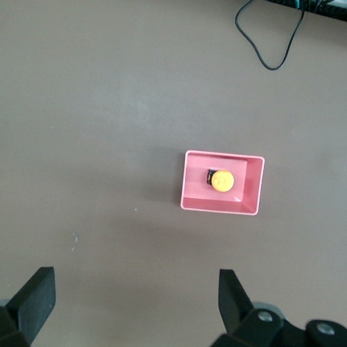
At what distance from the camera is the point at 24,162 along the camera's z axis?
0.56 meters

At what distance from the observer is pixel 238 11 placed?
21.65 inches

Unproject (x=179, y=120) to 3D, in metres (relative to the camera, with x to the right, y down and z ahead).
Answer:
(0.010, -0.107, 0.568)

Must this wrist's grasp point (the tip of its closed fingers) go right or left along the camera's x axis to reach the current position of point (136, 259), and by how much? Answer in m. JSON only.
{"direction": "left", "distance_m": 0.060}

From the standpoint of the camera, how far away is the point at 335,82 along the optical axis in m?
0.58

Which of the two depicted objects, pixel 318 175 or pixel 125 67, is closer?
pixel 125 67

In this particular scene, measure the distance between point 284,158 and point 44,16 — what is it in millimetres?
556

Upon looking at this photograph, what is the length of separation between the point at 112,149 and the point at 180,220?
204 millimetres

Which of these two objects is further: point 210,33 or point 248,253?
point 248,253

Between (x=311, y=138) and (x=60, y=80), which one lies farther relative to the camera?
(x=311, y=138)

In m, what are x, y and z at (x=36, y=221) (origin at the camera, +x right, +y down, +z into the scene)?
(-0.288, 0.101, 0.570)

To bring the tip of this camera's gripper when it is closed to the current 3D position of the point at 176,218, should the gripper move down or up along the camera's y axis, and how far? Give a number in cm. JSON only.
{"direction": "down", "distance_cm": 3.5}

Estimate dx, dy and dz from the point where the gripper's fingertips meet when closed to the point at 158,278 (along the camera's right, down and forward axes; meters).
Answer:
(-0.014, 0.167, 0.438)

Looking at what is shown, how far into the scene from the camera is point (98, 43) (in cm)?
54.1

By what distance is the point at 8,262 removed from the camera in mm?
576

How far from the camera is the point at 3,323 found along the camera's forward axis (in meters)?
0.10

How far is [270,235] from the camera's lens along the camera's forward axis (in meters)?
0.61

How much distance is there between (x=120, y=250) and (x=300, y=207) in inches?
15.49

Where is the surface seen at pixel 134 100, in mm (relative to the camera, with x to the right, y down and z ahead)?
(-79, -145, 558)

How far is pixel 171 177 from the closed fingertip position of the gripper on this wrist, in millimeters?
420

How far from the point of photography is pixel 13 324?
103 mm

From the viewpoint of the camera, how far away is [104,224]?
58.1 cm

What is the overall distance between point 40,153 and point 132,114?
20.5 centimetres

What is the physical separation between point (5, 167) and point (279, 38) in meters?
0.61

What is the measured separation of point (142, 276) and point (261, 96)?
449 mm
